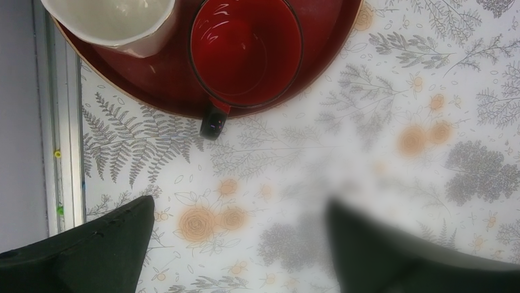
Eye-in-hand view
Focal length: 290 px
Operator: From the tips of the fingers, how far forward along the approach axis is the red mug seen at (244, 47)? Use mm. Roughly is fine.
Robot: 199 millimetres.
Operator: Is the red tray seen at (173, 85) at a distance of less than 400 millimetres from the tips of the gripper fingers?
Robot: Yes.
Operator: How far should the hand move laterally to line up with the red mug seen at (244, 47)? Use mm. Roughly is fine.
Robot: 5 millimetres to the right.
